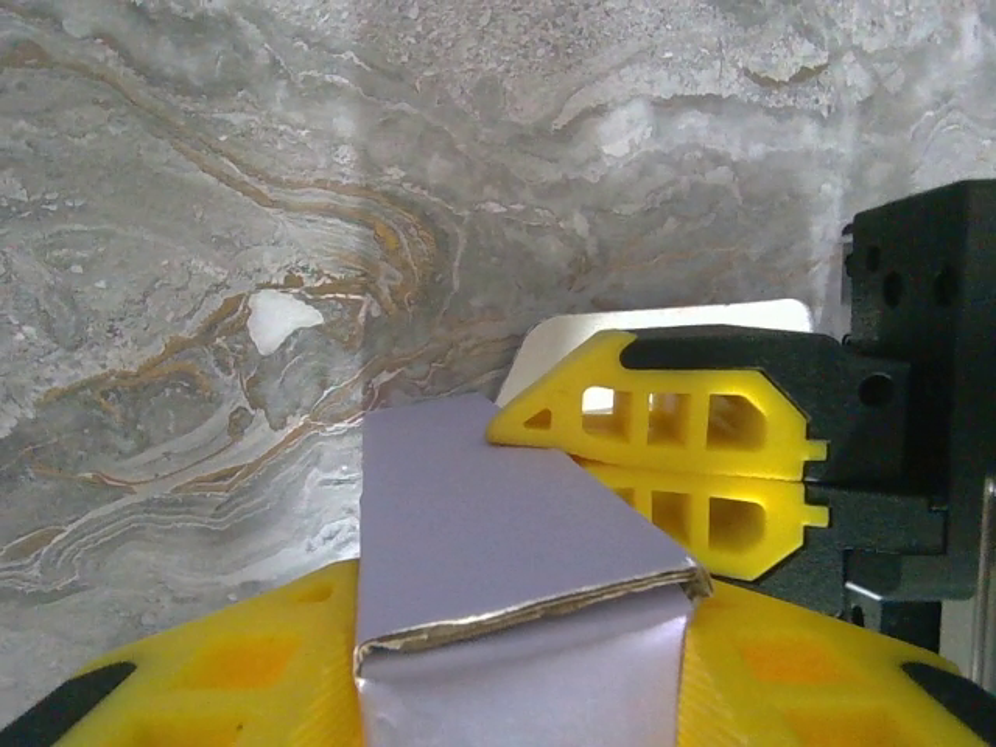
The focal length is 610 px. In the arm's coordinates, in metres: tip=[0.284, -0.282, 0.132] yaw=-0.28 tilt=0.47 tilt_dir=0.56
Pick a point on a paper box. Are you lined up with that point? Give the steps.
Paper box: at (526, 606)
Going straight down, the gripper lands at: (514, 604)
Gap right in the image ≈ -0.006 m
Gap up in the image ≈ 0.012 m
Image right, in the arm's axes = (cos(yaw), sin(yaw)) = (cos(-0.28), sin(-0.28)) = (0.961, -0.276)
Image up, in the arm's axes = (-sin(yaw), cos(yaw)) = (0.276, 0.961)
Move = gap right × image right + gap up × image up = -0.006 × (0.961, -0.276) + 0.012 × (0.276, 0.961) = (-0.002, 0.013) m
New position = tip + move = (0.284, -0.282) + (-0.002, 0.013) = (0.282, -0.269) m
Length of the move = √((-0.002)² + 0.013²) = 0.013 m
Lined up (within 0.02 m)? 0.013 < 0.02, so yes
